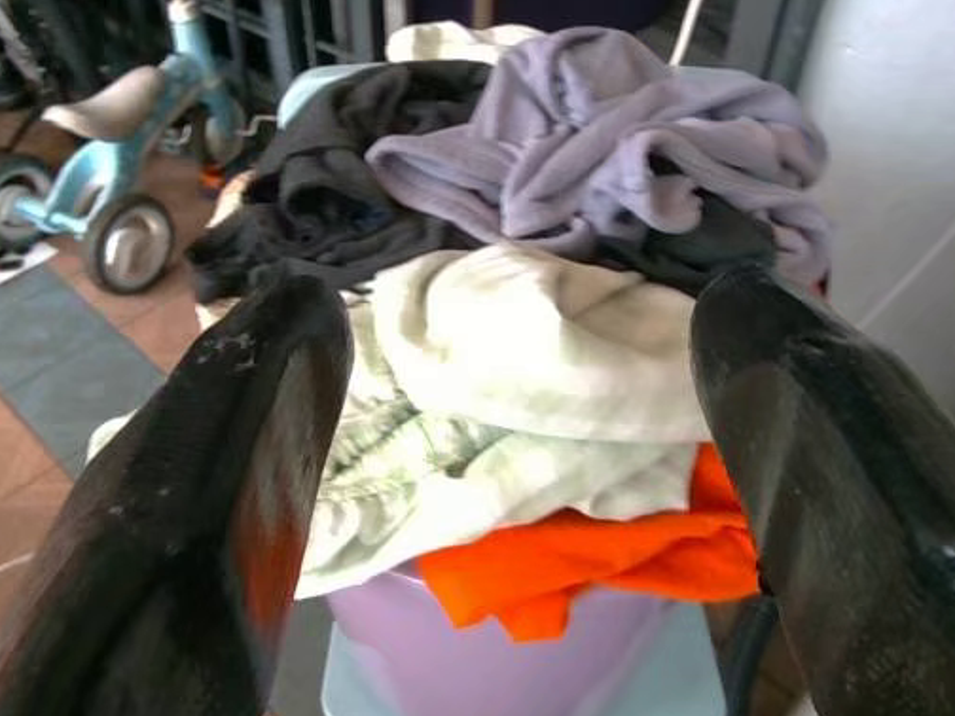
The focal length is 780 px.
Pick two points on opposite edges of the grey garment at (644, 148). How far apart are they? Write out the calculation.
Real size ~ 21.3 cm
Edges: (447, 128), (822, 167)
Size in pixels = sqrt((822 - 447)**2 + (167 - 128)**2) = 377 px
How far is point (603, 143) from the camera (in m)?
0.385
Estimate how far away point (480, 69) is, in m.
0.480
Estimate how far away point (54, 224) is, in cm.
134.0
